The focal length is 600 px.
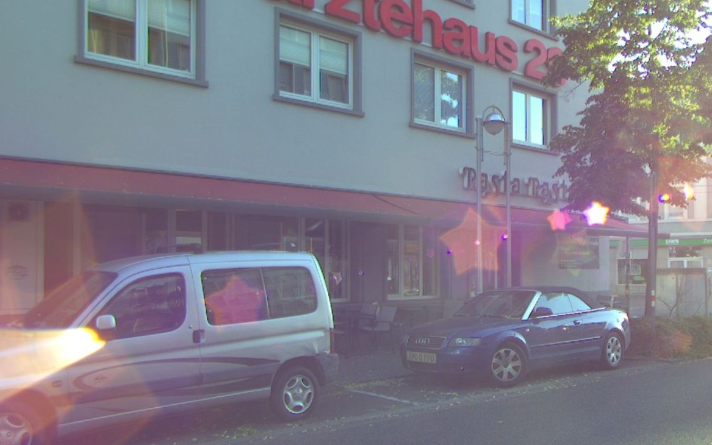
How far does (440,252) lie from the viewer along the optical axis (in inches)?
549

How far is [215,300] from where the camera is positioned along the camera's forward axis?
7.23 meters

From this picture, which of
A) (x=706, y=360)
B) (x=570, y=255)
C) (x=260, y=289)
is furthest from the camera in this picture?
(x=570, y=255)

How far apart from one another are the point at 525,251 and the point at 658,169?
12.2 ft

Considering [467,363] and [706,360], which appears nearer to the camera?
[467,363]

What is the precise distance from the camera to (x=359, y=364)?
9.69 m

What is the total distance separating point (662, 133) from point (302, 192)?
7451 mm

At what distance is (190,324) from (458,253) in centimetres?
940

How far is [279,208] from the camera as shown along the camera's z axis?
9.30m

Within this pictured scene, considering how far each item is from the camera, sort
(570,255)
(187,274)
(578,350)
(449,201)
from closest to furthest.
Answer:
1. (187,274)
2. (578,350)
3. (449,201)
4. (570,255)

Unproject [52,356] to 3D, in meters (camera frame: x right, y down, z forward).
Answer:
(-2.44, 1.04, 4.93)

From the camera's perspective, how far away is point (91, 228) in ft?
31.3

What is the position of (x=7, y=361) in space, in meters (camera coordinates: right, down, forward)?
(-2.70, 1.04, 4.74)

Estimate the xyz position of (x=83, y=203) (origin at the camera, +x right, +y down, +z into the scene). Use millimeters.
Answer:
(-4147, -256, 9433)

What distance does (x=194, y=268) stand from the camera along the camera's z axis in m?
5.86

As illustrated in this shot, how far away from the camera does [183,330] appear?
18.4 feet

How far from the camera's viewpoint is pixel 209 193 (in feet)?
28.9

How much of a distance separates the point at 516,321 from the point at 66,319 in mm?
5760

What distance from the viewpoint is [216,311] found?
702 cm

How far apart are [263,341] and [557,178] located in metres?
12.5

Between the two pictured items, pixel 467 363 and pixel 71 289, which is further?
pixel 467 363

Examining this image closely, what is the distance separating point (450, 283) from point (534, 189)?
3.93 metres

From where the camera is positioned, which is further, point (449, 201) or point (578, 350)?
point (449, 201)
